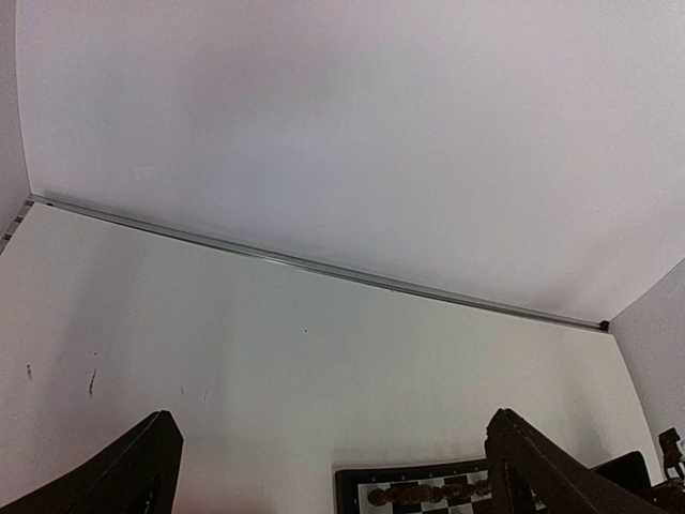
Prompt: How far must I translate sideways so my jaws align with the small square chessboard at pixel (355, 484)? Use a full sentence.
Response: Laterally, the small square chessboard at pixel (355, 484) lies away from the gripper tips by 0.8 in right.

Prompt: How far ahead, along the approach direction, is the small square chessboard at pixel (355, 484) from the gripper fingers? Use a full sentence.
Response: The approach depth from the fingertips to the small square chessboard at pixel (355, 484) is about 3.9 in.

